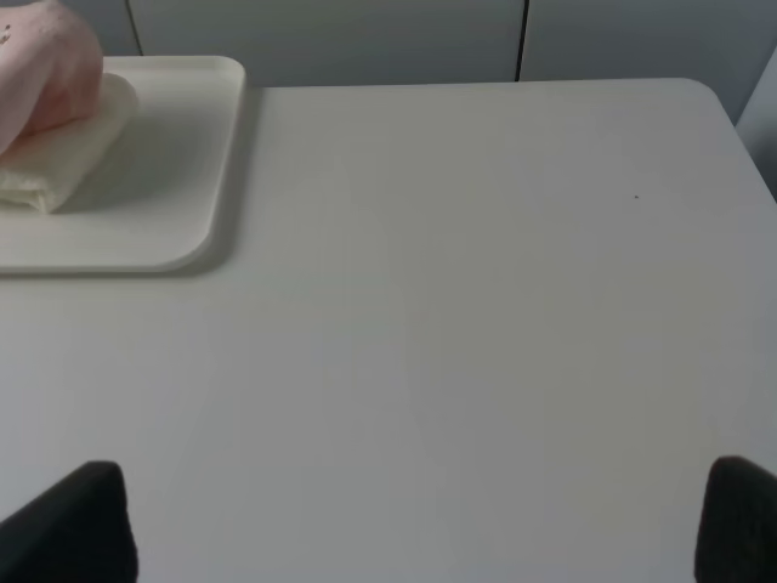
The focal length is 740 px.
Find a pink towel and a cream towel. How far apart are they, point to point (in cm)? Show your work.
Pink towel: pixel (49, 67), depth ≈ 47.9 cm
Cream towel: pixel (61, 159), depth ≈ 51.8 cm
Offset across the image ≈ 5.3 cm
Depth offset = 51.8 − 47.9 = 3.9 cm
Total distance = √(offset across the image² + depth offset²) = √(5.3² + 3.9²) = 6.6 cm
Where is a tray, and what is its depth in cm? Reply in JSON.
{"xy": [171, 196], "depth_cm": 54.3}
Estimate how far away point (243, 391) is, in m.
0.429
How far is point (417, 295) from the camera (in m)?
0.480
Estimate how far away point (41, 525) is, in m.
0.094
